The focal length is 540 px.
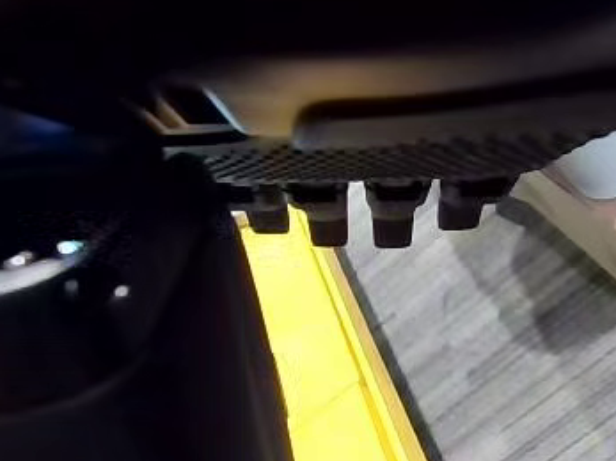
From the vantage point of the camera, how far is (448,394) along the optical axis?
741mm

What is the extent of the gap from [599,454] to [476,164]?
2.118 ft

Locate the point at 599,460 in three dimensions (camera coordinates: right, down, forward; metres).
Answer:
(0.330, 0.260, 0.579)

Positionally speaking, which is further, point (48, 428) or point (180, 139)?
point (180, 139)

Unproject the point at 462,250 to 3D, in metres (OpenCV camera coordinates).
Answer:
(0.253, 0.035, 0.878)

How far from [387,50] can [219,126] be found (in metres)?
0.02

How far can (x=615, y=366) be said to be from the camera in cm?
62.7

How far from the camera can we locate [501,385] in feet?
2.30

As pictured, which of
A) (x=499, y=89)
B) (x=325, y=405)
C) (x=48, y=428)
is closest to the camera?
(x=48, y=428)

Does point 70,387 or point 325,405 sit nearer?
point 70,387

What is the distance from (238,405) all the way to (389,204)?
3.83 inches

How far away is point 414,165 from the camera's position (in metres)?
0.08

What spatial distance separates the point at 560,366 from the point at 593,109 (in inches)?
27.48

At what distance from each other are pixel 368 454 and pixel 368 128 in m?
0.48

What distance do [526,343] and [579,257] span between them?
0.14m

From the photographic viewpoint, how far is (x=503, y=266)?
31.93 inches

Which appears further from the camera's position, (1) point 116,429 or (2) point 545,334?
(2) point 545,334

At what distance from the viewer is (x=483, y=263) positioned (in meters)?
0.84

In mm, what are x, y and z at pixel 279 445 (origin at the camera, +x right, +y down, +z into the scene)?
(-3, 24, 58)

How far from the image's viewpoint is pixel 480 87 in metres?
0.06

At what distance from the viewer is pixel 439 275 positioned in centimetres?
88.1

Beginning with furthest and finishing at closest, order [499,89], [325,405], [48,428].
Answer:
[325,405], [499,89], [48,428]

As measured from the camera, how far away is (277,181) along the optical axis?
0.08 metres
